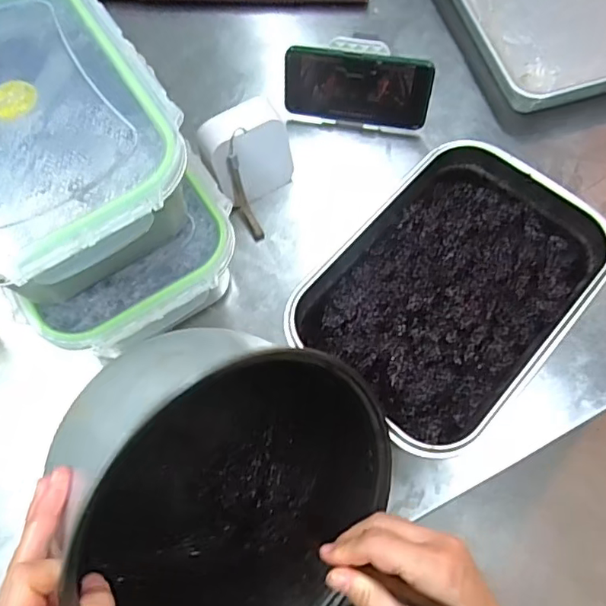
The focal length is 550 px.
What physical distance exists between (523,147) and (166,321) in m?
0.458

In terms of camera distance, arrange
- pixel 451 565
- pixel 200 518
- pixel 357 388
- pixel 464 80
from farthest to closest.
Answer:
1. pixel 464 80
2. pixel 200 518
3. pixel 357 388
4. pixel 451 565

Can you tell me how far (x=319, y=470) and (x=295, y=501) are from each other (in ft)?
0.119

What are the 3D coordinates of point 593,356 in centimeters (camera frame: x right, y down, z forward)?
(28.9, 5.3, 54.3)

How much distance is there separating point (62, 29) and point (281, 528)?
464 millimetres

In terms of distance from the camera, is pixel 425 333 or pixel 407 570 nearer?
pixel 407 570

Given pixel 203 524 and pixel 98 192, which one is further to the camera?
pixel 203 524

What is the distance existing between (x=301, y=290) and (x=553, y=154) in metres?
0.371

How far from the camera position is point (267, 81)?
69.6 centimetres

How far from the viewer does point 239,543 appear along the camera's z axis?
0.464 metres

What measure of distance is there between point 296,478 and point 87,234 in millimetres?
265

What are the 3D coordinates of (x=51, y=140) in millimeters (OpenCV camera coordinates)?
(-192, -124, 416)

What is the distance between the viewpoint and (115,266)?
0.480 m

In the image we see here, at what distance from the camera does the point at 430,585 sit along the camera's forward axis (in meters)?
0.322

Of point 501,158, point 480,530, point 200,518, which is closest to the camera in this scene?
point 200,518

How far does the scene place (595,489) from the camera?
134.9cm

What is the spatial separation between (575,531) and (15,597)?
54.48 inches

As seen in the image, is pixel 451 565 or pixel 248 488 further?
pixel 248 488

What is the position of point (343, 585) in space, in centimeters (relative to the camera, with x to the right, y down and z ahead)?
(2.6, 17.8, 34.6)

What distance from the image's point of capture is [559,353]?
548mm

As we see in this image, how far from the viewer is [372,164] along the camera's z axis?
2.149 ft

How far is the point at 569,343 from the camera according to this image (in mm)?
551

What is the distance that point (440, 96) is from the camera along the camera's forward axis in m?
0.680
